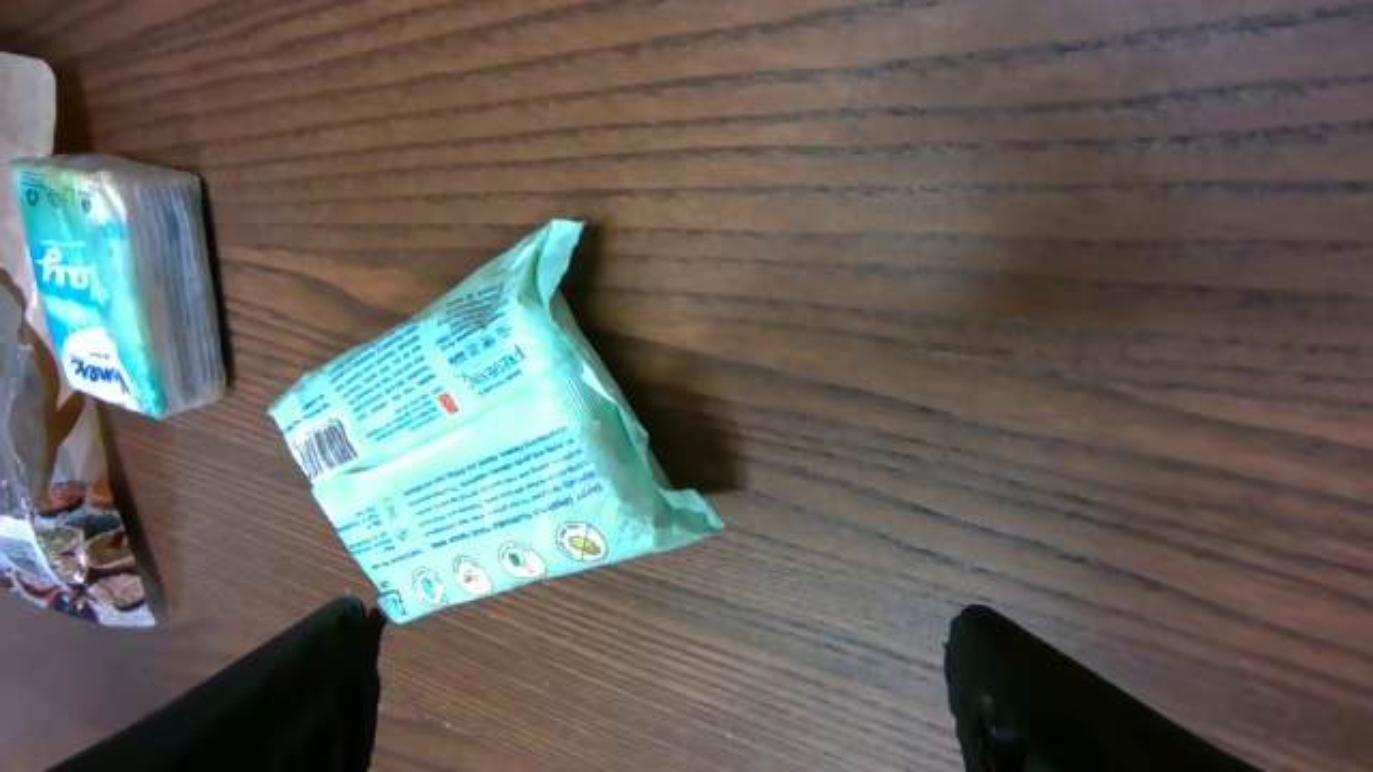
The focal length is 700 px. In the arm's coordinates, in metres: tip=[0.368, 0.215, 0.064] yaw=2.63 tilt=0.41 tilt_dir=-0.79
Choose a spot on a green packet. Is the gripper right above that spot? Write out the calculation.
Green packet: at (464, 436)
Spot straight below the gripper: (802, 445)
Error right in the picture ~ -0.075 m
Error up in the picture ~ -0.001 m
Picture right, in the arm's axes = (cos(yaw), sin(yaw)) = (cos(2.63), sin(2.63)) = (-0.872, 0.490)
Picture up, in the arm's axes = (-sin(yaw), cos(yaw)) = (-0.490, -0.872)
Move = error right * picture right + error up * picture up = -0.075 * (-0.872, 0.490) + (-0.001) * (-0.490, -0.872) = (0.066, -0.036) m
Goal = tip + move = (0.368, 0.215) + (0.066, -0.036) = (0.434, 0.179) m
Distance to move = sqrt(0.066**2 + (-0.036)**2) = 0.075 m
Lined up (within 0.02 m)? 0.075 >= 0.02, so no
